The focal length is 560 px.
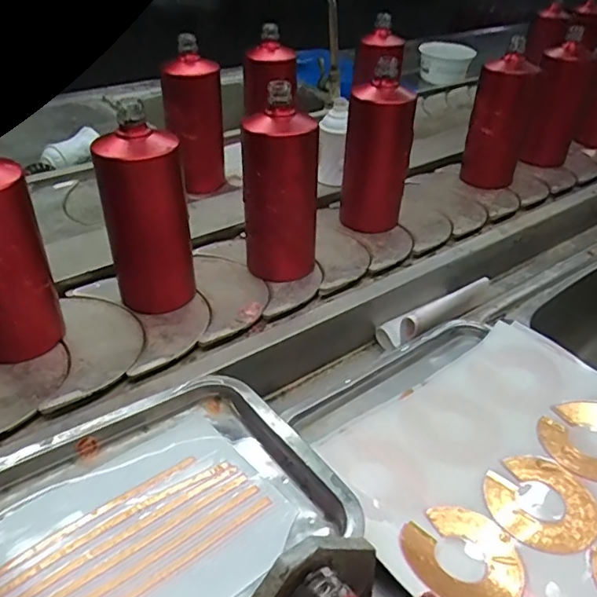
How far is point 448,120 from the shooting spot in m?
1.177

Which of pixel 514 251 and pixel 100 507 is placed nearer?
pixel 100 507

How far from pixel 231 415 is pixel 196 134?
47.8 cm

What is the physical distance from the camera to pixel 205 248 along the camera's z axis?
0.706 m

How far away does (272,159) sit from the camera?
57.7 cm

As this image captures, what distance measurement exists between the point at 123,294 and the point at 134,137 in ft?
0.558

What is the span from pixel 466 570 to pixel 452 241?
45.2 cm

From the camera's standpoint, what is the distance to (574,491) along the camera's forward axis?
43.5cm

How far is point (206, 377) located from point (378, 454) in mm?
159

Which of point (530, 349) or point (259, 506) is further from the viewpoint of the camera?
point (530, 349)

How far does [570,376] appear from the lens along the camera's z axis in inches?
20.72

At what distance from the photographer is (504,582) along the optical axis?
37.6 centimetres

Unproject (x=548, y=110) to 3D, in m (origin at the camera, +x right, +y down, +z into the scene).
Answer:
(0.382, -0.287, 0.853)

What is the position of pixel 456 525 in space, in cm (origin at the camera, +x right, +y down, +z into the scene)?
(11.7, 16.7, 41.2)

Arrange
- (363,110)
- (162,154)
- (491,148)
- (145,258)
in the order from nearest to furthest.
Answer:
(162,154) < (145,258) < (363,110) < (491,148)

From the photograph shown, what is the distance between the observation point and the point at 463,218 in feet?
2.566

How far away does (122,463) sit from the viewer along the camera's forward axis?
1.348 ft

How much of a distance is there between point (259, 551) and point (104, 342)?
29.1 cm

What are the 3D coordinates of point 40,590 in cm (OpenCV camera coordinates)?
(-15.5, 17.5, 33.5)

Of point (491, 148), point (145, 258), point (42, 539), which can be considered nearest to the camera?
point (42, 539)

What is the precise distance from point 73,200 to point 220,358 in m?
0.430

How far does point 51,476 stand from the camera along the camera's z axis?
15.85 inches

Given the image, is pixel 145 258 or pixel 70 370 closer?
pixel 70 370
